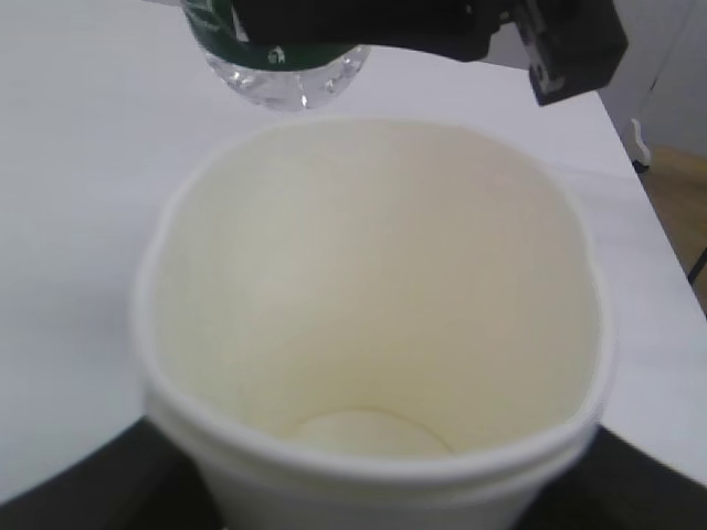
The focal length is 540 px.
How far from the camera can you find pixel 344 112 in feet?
1.250

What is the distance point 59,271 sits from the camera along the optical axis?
0.233 metres

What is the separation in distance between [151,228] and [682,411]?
24.2 cm

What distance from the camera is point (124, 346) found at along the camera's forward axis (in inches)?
8.18

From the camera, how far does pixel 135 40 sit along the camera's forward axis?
0.434 m

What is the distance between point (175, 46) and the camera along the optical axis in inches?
17.07

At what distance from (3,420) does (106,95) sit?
9.53 inches

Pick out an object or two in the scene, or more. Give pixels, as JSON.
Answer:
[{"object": "cup", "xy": [376, 320]}]

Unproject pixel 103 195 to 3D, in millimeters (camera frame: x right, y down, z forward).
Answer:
(-126, -26, 276)

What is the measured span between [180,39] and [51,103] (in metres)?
0.140

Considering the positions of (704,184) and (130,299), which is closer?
(130,299)

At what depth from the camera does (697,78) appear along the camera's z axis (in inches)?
50.47

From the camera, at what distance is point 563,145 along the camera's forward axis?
383 millimetres

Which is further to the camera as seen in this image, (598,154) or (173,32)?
(173,32)

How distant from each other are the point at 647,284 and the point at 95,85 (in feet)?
1.169

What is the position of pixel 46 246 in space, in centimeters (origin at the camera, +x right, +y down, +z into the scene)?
(-13.6, 0.0, 24.4)

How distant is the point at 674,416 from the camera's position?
0.698 ft

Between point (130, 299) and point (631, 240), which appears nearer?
point (130, 299)
